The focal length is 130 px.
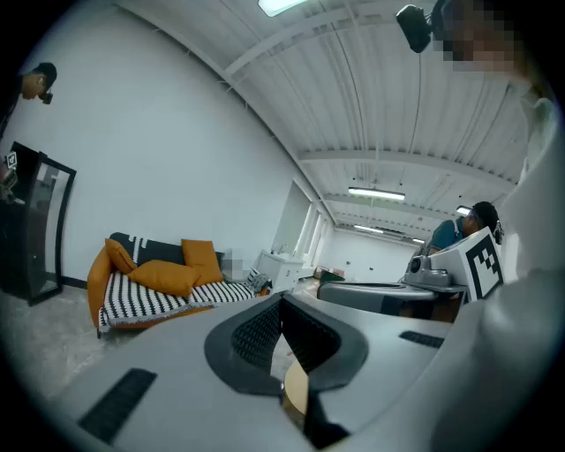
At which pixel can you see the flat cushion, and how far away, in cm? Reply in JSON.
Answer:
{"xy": [164, 276], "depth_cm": 78.0}

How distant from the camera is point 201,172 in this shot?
133.7 cm

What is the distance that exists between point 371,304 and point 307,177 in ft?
10.789

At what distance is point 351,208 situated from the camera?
14.691 feet

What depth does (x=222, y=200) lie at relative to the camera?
1639 mm

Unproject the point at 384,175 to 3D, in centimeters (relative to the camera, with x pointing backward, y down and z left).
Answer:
(-216.7, -102.5, -207.3)

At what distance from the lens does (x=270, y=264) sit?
230.1 centimetres

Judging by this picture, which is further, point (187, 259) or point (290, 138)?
point (290, 138)

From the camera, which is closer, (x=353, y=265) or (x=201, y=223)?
(x=201, y=223)

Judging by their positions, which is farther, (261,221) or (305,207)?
(305,207)

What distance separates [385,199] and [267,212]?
3.245 m

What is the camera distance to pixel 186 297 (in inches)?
34.24

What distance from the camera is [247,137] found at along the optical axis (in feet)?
5.583

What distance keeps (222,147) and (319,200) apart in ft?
11.430

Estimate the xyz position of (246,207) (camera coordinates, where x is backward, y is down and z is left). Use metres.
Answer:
(-1.979, -0.282, 0.516)

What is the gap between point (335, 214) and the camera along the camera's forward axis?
5.271 m

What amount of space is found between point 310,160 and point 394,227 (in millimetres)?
4379

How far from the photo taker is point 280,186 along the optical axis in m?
2.540
